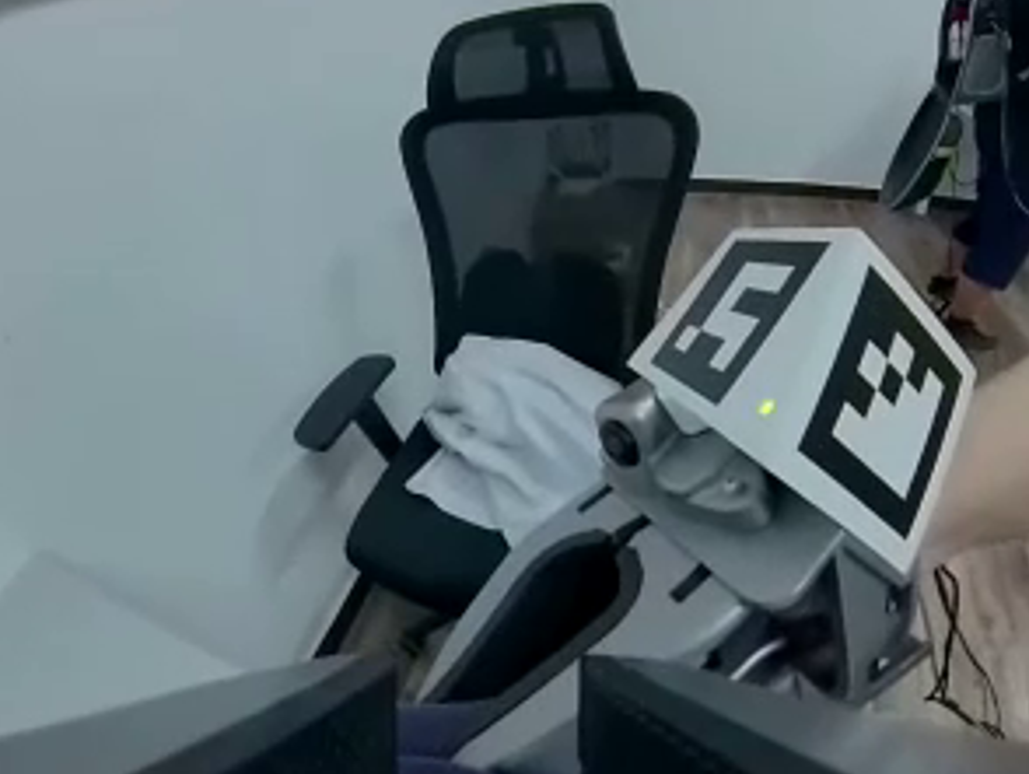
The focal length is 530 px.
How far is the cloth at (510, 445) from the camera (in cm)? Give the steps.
True size ≈ 34.2 cm
Edge pixels: (478, 524), (552, 346)
Size in the image = √((552 - 478)² + (524 - 346)²) = 193 px
Depth = focal length × true size / size in the image = 530 × 34.2 / 193 = 93.9 cm
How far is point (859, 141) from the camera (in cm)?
232.0
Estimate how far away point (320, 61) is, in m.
0.886
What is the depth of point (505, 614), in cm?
17.7
